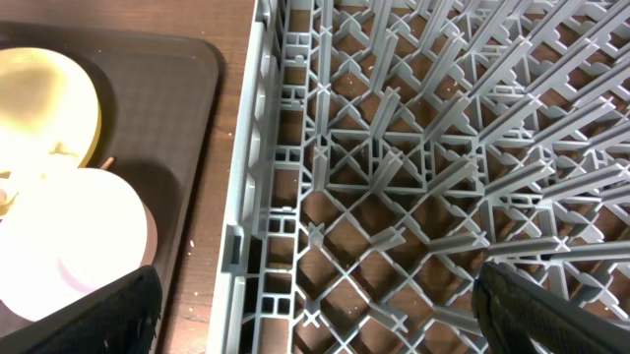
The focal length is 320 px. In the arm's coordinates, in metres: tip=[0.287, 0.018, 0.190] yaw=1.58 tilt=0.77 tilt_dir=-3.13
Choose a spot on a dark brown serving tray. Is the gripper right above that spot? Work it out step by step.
Dark brown serving tray: pixel (177, 98)
Spot straight below the gripper: (314, 289)
Offset right in the image: about -0.146 m
Offset up in the image: about 0.190 m
Image right, in the arm's axes = (cos(yaw), sin(yaw)) = (cos(1.58), sin(1.58)) = (-0.009, 1.000)
Image up, in the arm's axes = (-sin(yaw), cos(yaw)) = (-1.000, -0.009)
Move = offset right * image right + offset up * image up = -0.146 * (-0.009, 1.000) + 0.190 * (-1.000, -0.009) = (-0.189, -0.148) m
Target = tip + move = (0.287, 0.018) + (-0.189, -0.148) = (0.098, -0.130) m
Distance to move = sqrt((-0.189)^2 + (-0.148)^2) = 0.240 m
Lined up (within 0.02 m)? 0.240 >= 0.02, so no
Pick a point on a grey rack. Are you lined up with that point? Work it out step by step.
Grey rack: pixel (413, 168)
Spot straight below the gripper: (314, 289)
Offset right in the image: about 0.093 m
Offset up in the image: about 0.108 m
Image right, in the arm's axes = (cos(yaw), sin(yaw)) = (cos(1.58), sin(1.58)) = (-0.009, 1.000)
Image up, in the arm's axes = (-sin(yaw), cos(yaw)) = (-1.000, -0.009)
Move = offset right * image right + offset up * image up = 0.093 * (-0.009, 1.000) + 0.108 * (-1.000, -0.009) = (-0.109, 0.092) m
Target = tip + move = (0.287, 0.018) + (-0.109, 0.092) = (0.178, 0.110) m
Distance to move = sqrt((-0.109)^2 + 0.092^2) = 0.143 m
Lined up (within 0.02 m)? 0.143 >= 0.02, so no
